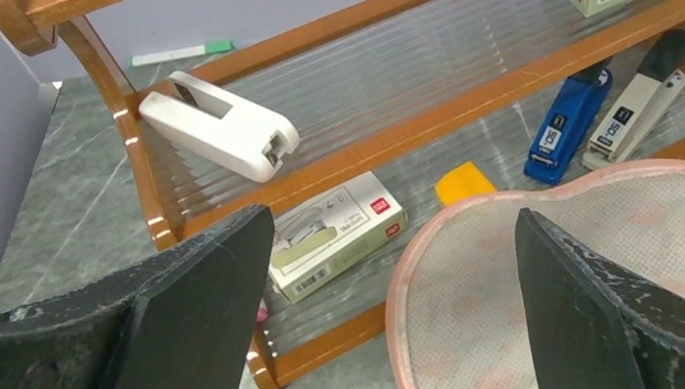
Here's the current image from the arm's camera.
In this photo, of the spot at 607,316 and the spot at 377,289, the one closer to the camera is the spot at 607,316.
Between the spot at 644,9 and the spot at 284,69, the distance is 10.7 inches.
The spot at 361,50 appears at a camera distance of 15.8 inches.
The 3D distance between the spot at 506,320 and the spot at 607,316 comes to 14.3 inches.
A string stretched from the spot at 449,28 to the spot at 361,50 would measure 2.7 inches.
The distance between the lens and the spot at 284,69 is 16.0 inches.
